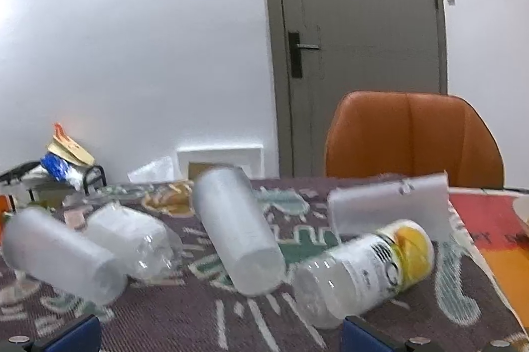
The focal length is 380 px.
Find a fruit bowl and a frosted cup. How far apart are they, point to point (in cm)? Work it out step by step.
Fruit bowl: pixel (525, 205), depth ≈ 40.6 cm
Frosted cup: pixel (227, 207), depth ≈ 39.6 cm
Offset across the image ≈ 43.9 cm
Depth offset = 40.6 − 39.6 = 1.0 cm
Total distance = √(offset across the image² + depth offset²) = √(43.9² + 1.0²) = 43.9 cm
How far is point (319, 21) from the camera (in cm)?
150.6
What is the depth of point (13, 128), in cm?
207.5
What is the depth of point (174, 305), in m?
0.35
